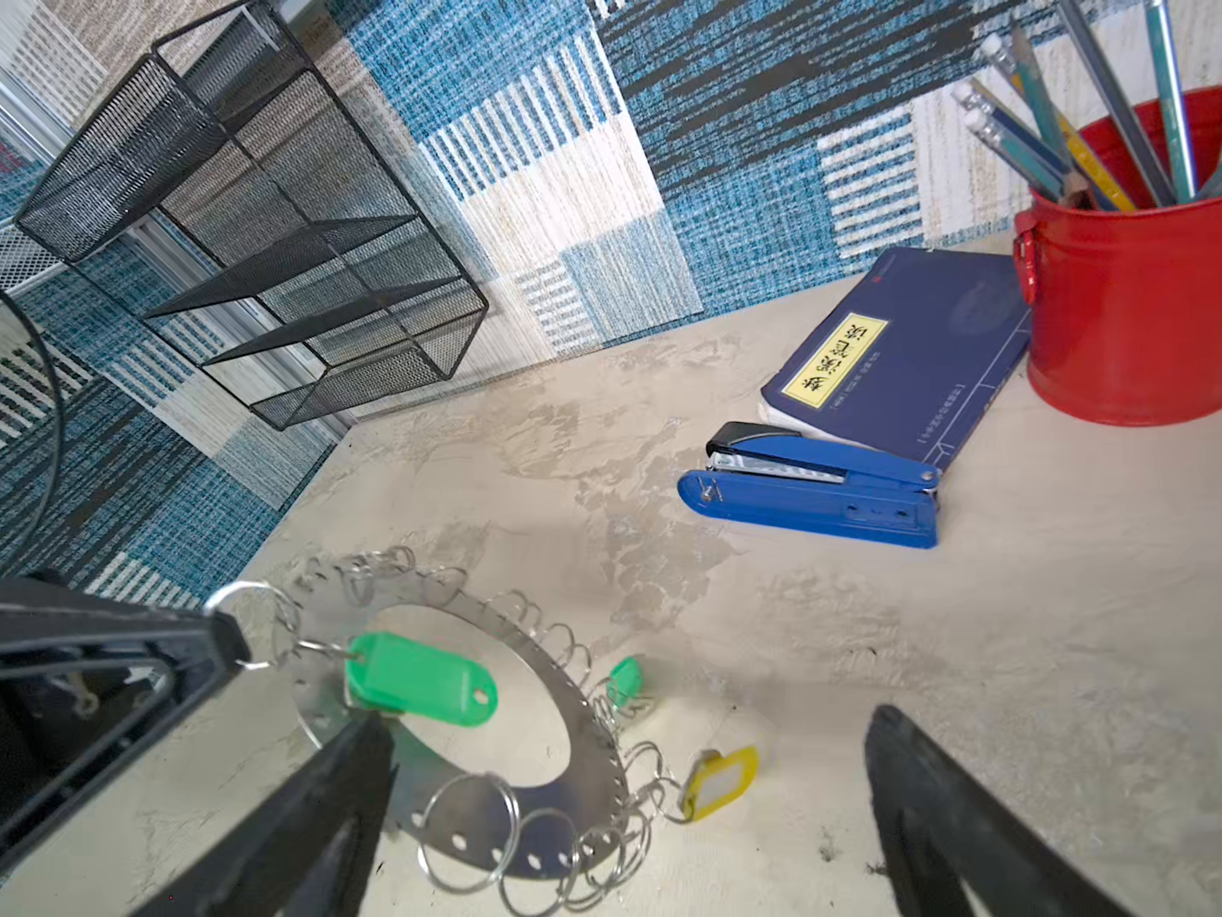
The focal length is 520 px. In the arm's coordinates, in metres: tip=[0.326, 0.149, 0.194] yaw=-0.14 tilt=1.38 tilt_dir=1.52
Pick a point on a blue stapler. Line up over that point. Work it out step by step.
Blue stapler: pixel (783, 479)
Going straight down, the gripper lands: below the image
Error right in the image ≈ 0.042 m
Error up in the image ≈ 0.194 m
Image right, in the arm's axes = (cos(yaw), sin(yaw)) = (cos(-0.14), sin(-0.14)) = (0.990, -0.140)
Image up, in the arm's axes = (-sin(yaw), cos(yaw)) = (0.140, 0.990)
Move = error right × image right + error up × image up = 0.042 × (0.990, -0.140) + 0.194 × (0.140, 0.990) = (0.069, 0.186) m
Target = tip + move = (0.326, 0.149) + (0.069, 0.186) = (0.395, 0.335) m
Distance to move = √(0.069² + 0.186²) = 0.198 m
Lined up to begin with (within 0.02 m)? 0.198 ≥ 0.02, so no
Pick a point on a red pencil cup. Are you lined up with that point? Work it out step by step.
Red pencil cup: pixel (1149, 288)
Going straight down, the gripper lands: below the image
Error right in the image ≈ 0.213 m
Error up in the image ≈ 0.170 m
Image right, in the arm's axes = (cos(yaw), sin(yaw)) = (cos(-0.14), sin(-0.14)) = (0.990, -0.140)
Image up, in the arm's axes = (-sin(yaw), cos(yaw)) = (0.140, 0.990)
Move = error right × image right + error up × image up = 0.213 × (0.990, -0.140) + 0.170 × (0.140, 0.990) = (0.235, 0.138) m
Target = tip + move = (0.326, 0.149) + (0.235, 0.138) = (0.561, 0.287) m
Distance to move = √(0.235² + 0.138²) = 0.273 m
Lined up (within 0.02 m)? 0.273 ≥ 0.02, so no
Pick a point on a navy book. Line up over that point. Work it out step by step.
Navy book: pixel (895, 377)
Going straight down, the gripper lands: below the image
Error right in the image ≈ 0.134 m
Error up in the image ≈ 0.256 m
Image right, in the arm's axes = (cos(yaw), sin(yaw)) = (cos(-0.14), sin(-0.14)) = (0.990, -0.140)
Image up, in the arm's axes = (-sin(yaw), cos(yaw)) = (0.140, 0.990)
Move = error right × image right + error up × image up = 0.134 × (0.990, -0.140) + 0.256 × (0.140, 0.990) = (0.169, 0.235) m
Target = tip + move = (0.326, 0.149) + (0.169, 0.235) = (0.495, 0.384) m
Distance to move = √(0.169² + 0.235²) = 0.289 m
Lined up to begin with (within 0.02 m)? 0.289 ≥ 0.02, so no
